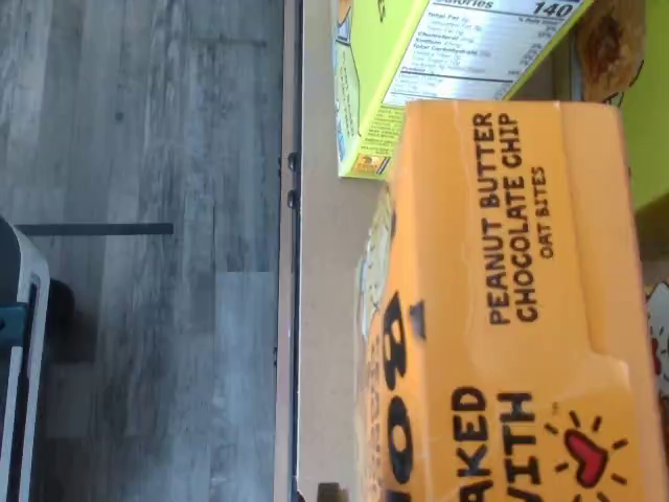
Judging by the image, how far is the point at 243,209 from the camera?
103.4 cm

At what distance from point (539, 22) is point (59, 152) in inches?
39.63

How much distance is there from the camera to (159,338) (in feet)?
3.164

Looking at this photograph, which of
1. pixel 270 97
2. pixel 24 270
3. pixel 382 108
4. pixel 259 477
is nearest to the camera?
pixel 382 108

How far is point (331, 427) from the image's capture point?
0.258 metres

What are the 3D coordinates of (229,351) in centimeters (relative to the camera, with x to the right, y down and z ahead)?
(-17.5, 13.7, 96.8)

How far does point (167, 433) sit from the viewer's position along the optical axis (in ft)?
3.043

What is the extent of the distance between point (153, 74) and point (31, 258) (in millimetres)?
513

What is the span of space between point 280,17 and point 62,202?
500mm

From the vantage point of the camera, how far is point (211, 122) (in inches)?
42.19

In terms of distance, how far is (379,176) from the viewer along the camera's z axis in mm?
286

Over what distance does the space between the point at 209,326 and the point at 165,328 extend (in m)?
0.066

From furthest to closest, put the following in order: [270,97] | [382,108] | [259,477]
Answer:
1. [270,97]
2. [259,477]
3. [382,108]

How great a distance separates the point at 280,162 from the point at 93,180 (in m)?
0.302

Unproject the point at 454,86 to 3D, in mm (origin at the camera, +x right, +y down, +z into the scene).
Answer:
(37, -59, 211)

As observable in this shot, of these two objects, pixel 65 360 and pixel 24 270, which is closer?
pixel 24 270

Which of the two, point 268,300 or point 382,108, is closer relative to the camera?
point 382,108

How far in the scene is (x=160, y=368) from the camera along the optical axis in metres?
0.952

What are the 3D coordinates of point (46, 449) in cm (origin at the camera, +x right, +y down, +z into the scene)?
(-42.5, 26.7, 90.8)

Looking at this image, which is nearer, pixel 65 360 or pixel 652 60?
pixel 652 60

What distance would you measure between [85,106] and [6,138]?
134mm

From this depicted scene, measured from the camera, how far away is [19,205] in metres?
1.005

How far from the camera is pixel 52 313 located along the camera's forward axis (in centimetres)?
82.5
